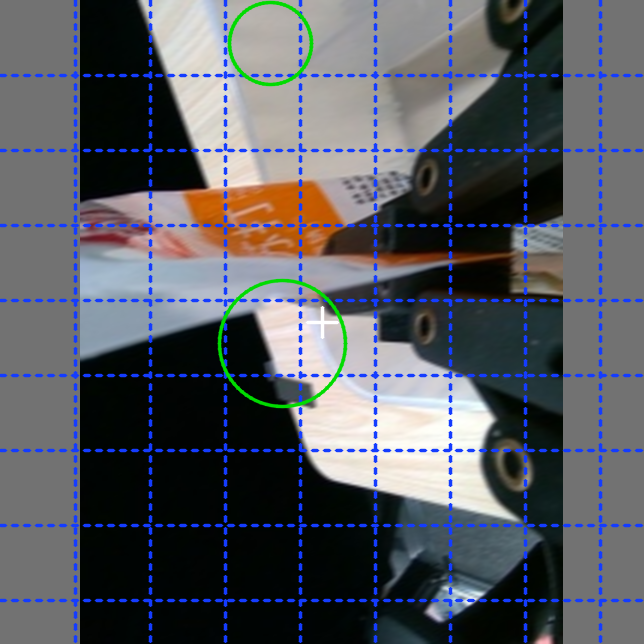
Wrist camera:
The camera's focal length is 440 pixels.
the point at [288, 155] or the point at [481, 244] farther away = The point at [288, 155].
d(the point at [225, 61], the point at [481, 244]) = 0.141 m.
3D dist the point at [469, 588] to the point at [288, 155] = 1.351 m.
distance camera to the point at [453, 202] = 0.066 m.
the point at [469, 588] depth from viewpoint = 1.187 m.
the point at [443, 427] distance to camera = 0.278 m.
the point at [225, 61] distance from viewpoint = 0.168 m.
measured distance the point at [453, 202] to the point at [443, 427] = 0.236 m.
